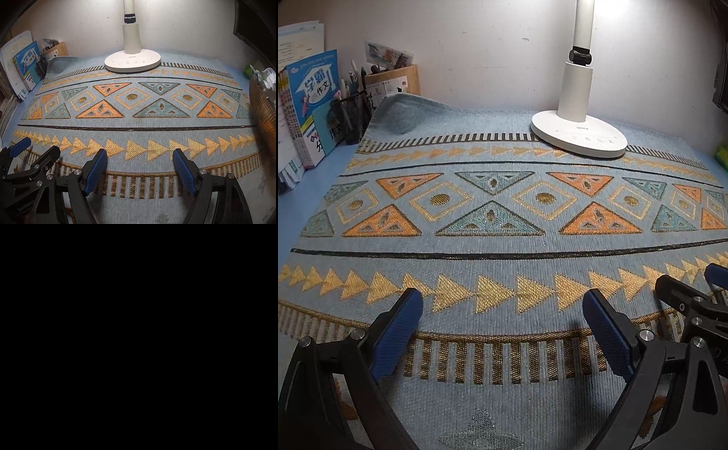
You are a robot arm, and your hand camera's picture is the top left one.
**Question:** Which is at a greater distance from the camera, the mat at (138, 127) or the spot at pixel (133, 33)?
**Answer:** spot at pixel (133, 33)

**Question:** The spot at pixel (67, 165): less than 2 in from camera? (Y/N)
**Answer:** N.

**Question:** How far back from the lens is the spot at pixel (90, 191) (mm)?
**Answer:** 63

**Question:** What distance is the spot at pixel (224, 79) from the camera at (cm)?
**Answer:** 22.1

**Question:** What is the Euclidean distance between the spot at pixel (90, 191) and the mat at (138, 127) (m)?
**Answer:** 0.099

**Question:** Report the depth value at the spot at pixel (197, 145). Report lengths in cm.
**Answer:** 12.2

